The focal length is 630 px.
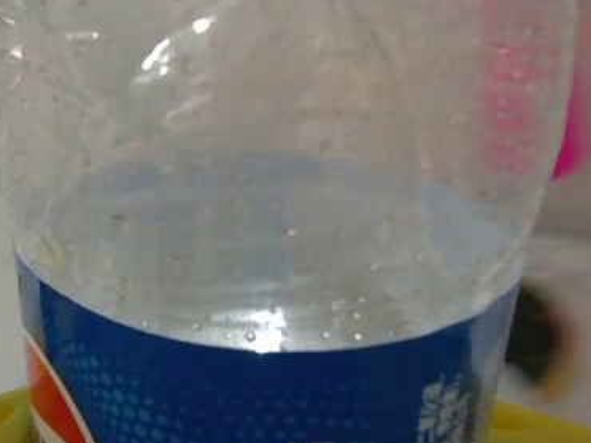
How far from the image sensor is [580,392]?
527 mm

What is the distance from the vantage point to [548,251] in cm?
64.5

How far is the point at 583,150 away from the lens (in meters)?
0.59

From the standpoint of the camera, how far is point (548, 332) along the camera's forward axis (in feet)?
1.82

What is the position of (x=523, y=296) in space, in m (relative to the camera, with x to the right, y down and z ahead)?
(0.206, 0.067, 0.593)

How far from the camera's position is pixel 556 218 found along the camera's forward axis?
663 millimetres

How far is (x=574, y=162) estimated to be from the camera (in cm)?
51.1

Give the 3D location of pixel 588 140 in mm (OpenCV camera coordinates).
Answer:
(262, -74, 578)

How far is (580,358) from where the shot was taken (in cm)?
54.9

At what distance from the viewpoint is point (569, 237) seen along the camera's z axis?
656 mm

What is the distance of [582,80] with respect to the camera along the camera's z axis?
53.6 centimetres
